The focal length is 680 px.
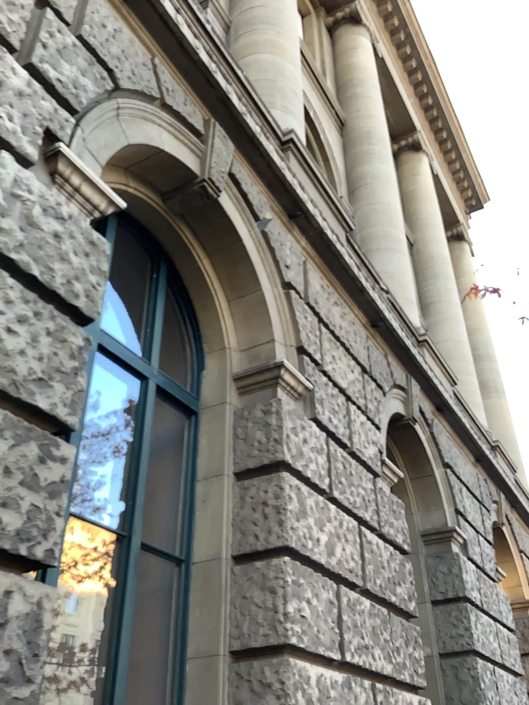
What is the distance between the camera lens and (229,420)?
4462 mm

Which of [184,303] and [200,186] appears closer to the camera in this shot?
[200,186]

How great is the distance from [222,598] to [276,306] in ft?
6.64

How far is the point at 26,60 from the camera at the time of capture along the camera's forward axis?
299 cm

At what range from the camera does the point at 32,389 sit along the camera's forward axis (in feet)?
8.03

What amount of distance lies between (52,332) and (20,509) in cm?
70

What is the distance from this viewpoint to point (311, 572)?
414 cm

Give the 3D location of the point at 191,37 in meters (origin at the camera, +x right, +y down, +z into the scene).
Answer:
(-0.48, -2.08, 4.42)

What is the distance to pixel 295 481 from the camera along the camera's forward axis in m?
4.37

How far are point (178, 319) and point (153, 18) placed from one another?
1.91 meters

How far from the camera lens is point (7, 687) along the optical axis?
2.05 m

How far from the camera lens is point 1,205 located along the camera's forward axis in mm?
2551

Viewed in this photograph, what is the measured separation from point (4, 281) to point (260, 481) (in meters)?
2.15

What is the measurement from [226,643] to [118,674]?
2.17ft

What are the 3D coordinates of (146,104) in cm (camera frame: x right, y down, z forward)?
(-69, -146, 396)

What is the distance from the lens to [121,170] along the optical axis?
13.4 feet

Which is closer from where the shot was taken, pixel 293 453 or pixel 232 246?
pixel 293 453

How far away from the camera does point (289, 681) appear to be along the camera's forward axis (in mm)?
3716

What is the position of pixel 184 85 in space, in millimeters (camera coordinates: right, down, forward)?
(-518, -1740, 4369)

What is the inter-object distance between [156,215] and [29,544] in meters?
2.69
